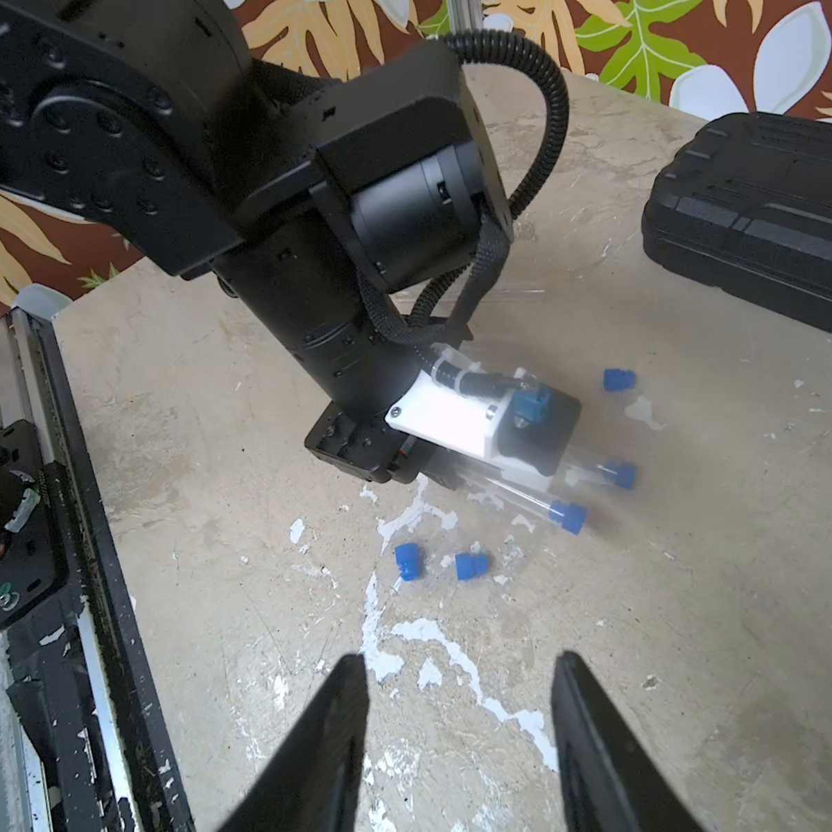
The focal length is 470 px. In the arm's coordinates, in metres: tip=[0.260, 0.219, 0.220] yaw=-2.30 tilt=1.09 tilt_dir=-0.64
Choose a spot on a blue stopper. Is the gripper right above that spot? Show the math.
Blue stopper: at (566, 512)
Going straight down, the gripper lands at: (523, 739)
Gap right in the image ≈ 0.039 m
Gap up in the image ≈ 0.118 m
Image right, in the arm's axes = (cos(yaw), sin(yaw)) = (cos(-2.30), sin(-2.30)) = (-0.666, -0.746)
Image up, in the arm's axes = (-sin(yaw), cos(yaw)) = (0.746, -0.666)
Move = gap right · image right + gap up · image up = 0.039 · (-0.666, -0.746) + 0.118 · (0.746, -0.666) = (0.062, -0.108) m
Goal = tip + move = (0.260, 0.219) + (0.062, -0.108) = (0.322, 0.111) m
Length of the move = √(0.062² + (-0.108)²) = 0.125 m
Lined up (within 0.02 m)? 0.125 ≥ 0.02, so no
